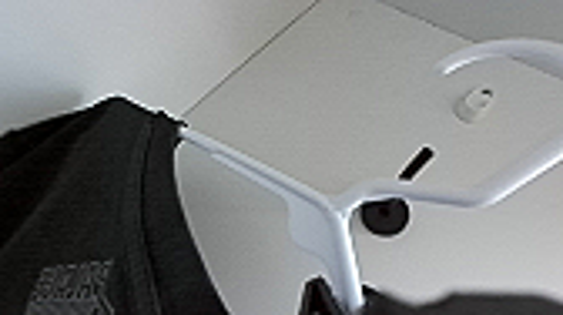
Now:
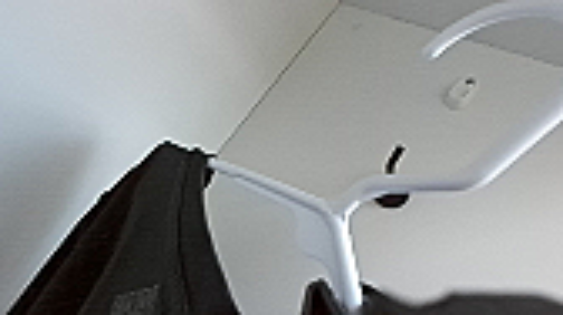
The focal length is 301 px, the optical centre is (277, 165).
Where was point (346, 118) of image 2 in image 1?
[344, 110]
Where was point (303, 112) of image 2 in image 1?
[289, 94]
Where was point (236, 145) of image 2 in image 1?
[195, 124]
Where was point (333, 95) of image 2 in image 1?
[330, 80]
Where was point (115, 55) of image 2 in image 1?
out of view
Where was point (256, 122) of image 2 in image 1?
[226, 98]
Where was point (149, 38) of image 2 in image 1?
out of view
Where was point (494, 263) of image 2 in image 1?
out of view
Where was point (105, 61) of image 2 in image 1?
out of view
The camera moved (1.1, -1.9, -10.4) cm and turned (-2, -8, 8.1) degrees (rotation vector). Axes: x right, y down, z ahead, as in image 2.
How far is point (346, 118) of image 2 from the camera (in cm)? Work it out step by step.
Match in image 1: (344, 110)
Lens distortion: small
With the camera's turn undone = (344, 110) rotated by (2, 8, -8.1) degrees = (381, 84)
Disparity in x = 381 - 346 = 35 px
Pixels from centre = 381 - 277 = 104 px
Depth = (focal length * move right - pixels from centre * move ahead) / disparity = (301 * 1.1 - 104 * (-10.4)) / 35 = (331.1 - (-1081.6)) / 35 = 1412.7 / 35 = 40.4 cm
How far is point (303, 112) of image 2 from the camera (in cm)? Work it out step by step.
Match in image 1: (289, 94)
Lens distortion: small
With the camera's turn undone = (289, 94) rotated by (2, 8, -8.1) degrees = (321, 78)
Disparity in y = 78 - 112 = -34 px
Pixels from centre = 78 - 165 = -87 px
Depth = (focal length * move down - pixels from centre * move ahead) / disparity = (301 * (-1.9) - (-87) * (-10.4)) / (-34) = (-571.9 - 904.8) / (-34) = -1476.7 / (-34) = 43.4 cm
